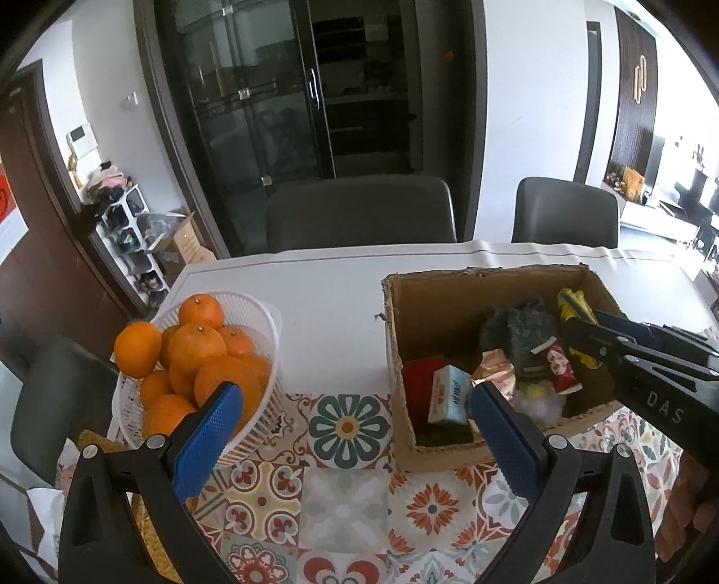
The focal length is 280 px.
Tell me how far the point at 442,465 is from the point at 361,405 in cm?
13.9

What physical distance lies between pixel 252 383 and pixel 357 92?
2926 millimetres

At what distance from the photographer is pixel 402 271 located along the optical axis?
0.47m

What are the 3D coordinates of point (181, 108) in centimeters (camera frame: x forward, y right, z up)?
(93.9, -90.9, 102.7)

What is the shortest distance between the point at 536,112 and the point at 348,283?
1.29 meters

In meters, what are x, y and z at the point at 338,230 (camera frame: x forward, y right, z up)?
(0.520, -0.035, 0.145)

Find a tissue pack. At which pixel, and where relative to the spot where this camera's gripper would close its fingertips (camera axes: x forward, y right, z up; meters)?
[450,395], offset (0.088, 0.080, -0.043)

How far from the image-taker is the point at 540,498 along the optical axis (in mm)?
43

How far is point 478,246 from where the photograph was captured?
48.9cm

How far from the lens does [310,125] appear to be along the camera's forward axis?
1.10m

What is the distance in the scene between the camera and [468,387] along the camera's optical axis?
0.23 meters

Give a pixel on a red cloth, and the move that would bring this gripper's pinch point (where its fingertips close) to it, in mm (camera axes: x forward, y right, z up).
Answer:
(420, 373), offset (122, 61, -30)

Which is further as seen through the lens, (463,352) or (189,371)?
(463,352)

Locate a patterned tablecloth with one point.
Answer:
(346, 503)

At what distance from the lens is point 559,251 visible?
1.517 feet

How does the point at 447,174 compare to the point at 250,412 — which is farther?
the point at 447,174

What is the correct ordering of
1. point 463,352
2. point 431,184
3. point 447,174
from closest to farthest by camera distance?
1. point 463,352
2. point 431,184
3. point 447,174

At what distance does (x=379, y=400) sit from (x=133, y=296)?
1.91 meters

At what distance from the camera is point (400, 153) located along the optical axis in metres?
2.52

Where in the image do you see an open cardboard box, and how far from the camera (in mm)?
(443,297), 249 mm

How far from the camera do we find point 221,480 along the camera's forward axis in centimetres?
25.8
